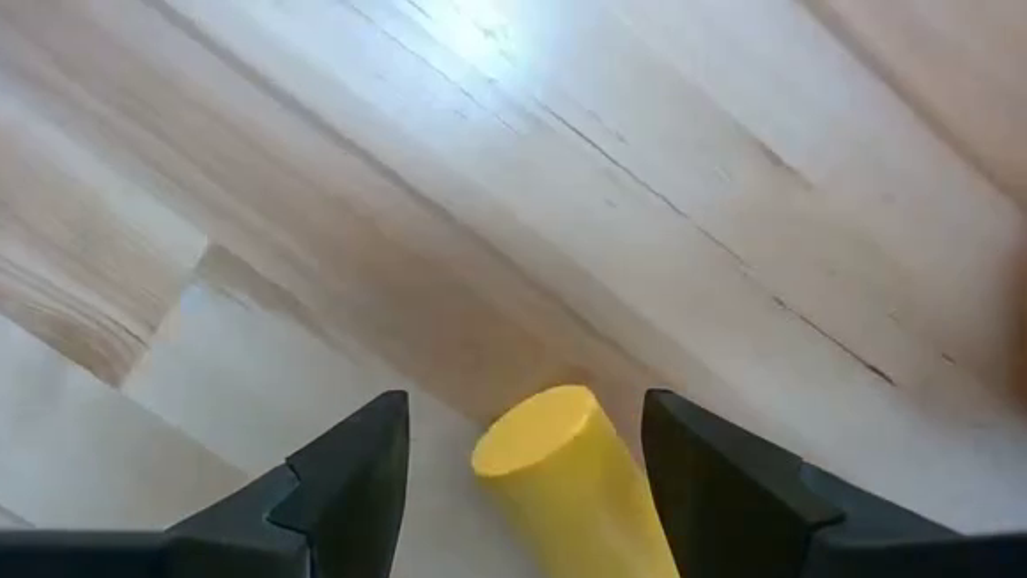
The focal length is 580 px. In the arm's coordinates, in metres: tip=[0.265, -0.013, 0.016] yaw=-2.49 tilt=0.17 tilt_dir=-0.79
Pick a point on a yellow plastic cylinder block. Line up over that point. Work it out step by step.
Yellow plastic cylinder block: pixel (576, 490)
Spot straight below the gripper: (516, 378)
Gap right in the picture ≈ 0.010 m
Gap up in the picture ≈ -0.014 m
Picture right, in the arm's axes = (cos(yaw), sin(yaw)) = (cos(-2.49), sin(-2.49)) = (-0.795, -0.606)
Picture up, in the arm's axes = (-sin(yaw), cos(yaw)) = (0.606, -0.795)
Move = gap right * picture right + gap up * picture up = 0.010 * (-0.795, -0.606) + (-0.014) * (0.606, -0.795) = (-0.016, 0.005) m
New position = tip + move = (0.265, -0.013) + (-0.016, 0.005) = (0.249, -0.008) m
Length of the move = sqrt((-0.016)^2 + 0.005^2) = 0.017 m
Already lined up (within 0.02 m)? 0.017 < 0.02, so yes
